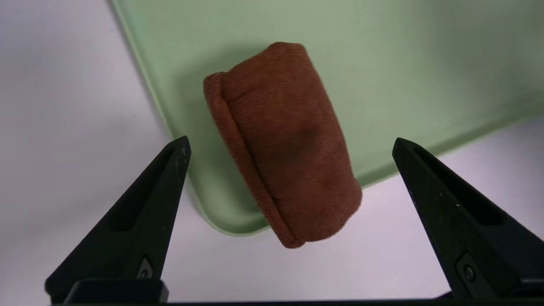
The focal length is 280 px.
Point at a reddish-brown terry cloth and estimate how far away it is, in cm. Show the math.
Pixel: (269, 103)
Opposite edges: (247, 60), (334, 233)
Size in pixels = √((334 - 247)² + (233 - 60)²) = 194 px
Actual size ≈ 12.1 cm
Distance from the camera = focal length · actual size / size in pixels = 280 · 12.1 / 194 = 17.5 cm
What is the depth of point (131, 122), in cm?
20.9
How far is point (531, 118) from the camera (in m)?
0.262
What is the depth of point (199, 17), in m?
0.207
